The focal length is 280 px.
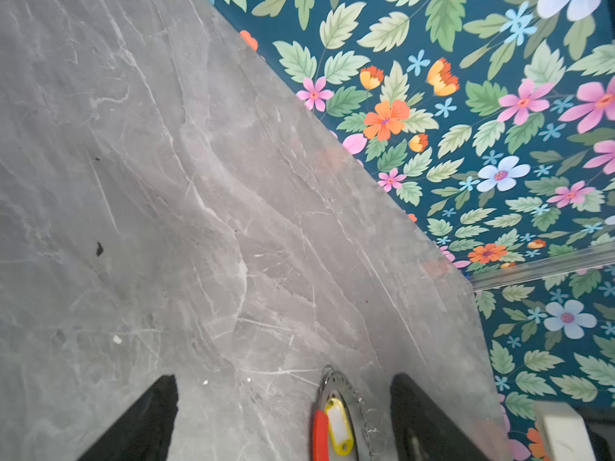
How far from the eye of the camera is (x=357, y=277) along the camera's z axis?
0.408 metres

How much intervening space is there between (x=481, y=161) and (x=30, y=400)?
68.9 cm

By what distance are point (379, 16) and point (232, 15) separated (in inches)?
8.46

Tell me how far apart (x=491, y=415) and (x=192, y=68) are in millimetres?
792

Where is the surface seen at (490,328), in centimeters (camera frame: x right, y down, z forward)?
(49.9, 25.2, 81.0)

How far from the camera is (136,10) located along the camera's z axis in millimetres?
276

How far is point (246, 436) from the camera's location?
0.706 ft

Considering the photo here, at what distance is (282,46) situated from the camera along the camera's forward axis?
441mm

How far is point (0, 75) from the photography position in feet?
0.565

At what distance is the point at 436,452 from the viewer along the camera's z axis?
7.0cm

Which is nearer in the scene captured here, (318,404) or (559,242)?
(318,404)

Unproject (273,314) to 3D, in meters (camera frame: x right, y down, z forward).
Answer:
(-0.035, 0.078, 0.275)

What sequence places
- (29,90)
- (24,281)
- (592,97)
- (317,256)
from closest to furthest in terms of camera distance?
(24,281) < (29,90) < (317,256) < (592,97)

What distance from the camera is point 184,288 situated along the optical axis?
0.217 m

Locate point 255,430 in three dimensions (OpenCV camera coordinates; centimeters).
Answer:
(-4.3, 15.1, 22.2)

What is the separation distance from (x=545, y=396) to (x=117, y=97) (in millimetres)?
951

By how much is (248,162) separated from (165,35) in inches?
6.02

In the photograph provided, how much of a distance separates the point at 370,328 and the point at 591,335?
62.8 centimetres

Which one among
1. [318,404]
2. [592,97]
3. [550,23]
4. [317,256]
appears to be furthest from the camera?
[592,97]

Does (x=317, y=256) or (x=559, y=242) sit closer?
(x=317, y=256)

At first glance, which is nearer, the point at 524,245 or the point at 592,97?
the point at 592,97

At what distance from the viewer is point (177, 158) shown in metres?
0.252

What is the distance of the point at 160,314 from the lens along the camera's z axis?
0.198 m
